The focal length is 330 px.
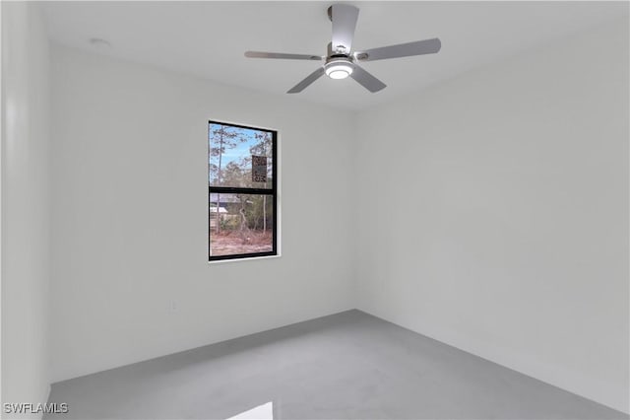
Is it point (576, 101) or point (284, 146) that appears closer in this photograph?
point (576, 101)

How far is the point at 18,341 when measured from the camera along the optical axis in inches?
56.5

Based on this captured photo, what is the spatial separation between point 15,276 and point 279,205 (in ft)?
8.31

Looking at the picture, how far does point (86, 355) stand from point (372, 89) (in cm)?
302

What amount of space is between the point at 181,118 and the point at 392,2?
6.74 ft

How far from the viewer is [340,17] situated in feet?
6.45

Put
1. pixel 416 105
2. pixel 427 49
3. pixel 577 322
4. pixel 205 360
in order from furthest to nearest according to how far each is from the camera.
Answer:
pixel 416 105 > pixel 205 360 > pixel 577 322 > pixel 427 49

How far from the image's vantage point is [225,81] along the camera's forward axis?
3.30 meters

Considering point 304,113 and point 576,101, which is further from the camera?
point 304,113

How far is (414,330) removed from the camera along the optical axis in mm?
3600

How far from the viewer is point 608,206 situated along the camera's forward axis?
7.43ft

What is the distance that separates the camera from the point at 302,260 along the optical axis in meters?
3.92

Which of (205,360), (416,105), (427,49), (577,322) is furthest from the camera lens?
(416,105)

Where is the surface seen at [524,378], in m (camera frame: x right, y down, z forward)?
(1.64, 1.32, 2.62)

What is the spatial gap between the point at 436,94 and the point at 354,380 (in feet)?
9.10

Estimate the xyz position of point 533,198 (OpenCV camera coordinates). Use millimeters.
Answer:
(1728, -90, 2646)

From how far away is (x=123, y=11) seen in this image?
214 cm

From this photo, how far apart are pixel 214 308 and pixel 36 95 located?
2.19 meters

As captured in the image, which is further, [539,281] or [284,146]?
[284,146]

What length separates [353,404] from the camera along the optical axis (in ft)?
7.39

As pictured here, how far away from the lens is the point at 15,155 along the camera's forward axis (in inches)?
56.7

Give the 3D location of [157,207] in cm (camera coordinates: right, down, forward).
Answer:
(-140, -2, 297)

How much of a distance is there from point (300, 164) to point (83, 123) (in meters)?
2.09
